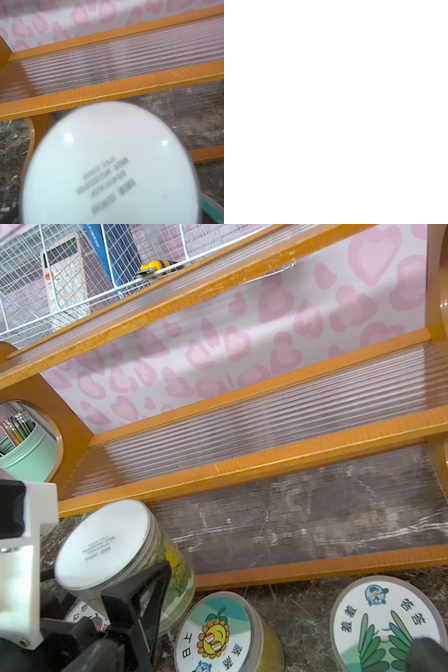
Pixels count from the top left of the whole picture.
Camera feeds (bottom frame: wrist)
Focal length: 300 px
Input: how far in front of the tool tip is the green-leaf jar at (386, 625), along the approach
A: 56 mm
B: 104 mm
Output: B
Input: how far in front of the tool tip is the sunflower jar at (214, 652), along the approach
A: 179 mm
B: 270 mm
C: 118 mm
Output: C
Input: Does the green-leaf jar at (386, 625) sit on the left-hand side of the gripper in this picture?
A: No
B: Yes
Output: A
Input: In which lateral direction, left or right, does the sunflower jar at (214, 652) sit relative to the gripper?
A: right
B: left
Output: B
